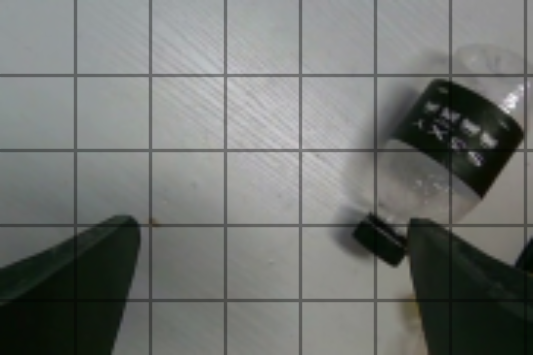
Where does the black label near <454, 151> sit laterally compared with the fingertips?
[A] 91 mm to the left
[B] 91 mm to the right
B
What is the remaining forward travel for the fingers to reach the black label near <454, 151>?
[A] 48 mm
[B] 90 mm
B
